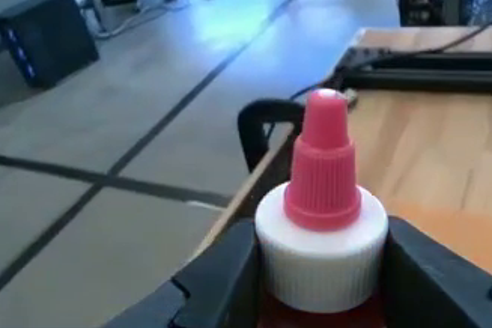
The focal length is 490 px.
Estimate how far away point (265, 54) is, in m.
2.84
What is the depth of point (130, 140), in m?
2.33
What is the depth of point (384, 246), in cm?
9.5
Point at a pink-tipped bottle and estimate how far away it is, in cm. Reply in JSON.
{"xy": [321, 215], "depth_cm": 9.1}
